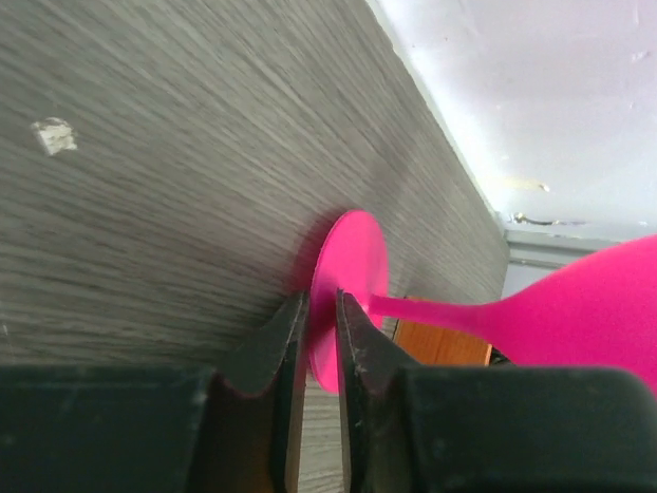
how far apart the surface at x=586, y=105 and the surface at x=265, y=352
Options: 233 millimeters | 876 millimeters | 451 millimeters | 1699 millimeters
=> 233 millimeters
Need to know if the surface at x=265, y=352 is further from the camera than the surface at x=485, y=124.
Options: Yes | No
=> No
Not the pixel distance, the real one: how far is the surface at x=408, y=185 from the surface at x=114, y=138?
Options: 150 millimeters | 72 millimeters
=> 150 millimeters
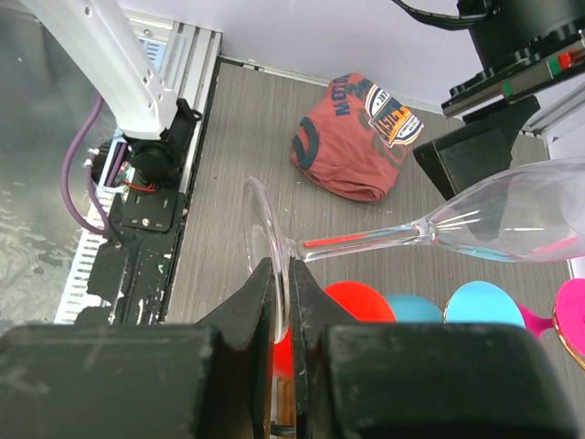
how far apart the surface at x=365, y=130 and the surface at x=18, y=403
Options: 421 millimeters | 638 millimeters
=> 638 millimeters
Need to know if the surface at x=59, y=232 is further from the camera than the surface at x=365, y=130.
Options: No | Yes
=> No
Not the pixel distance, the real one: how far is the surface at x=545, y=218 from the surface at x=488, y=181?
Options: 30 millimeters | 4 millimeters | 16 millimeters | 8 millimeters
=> 30 millimeters
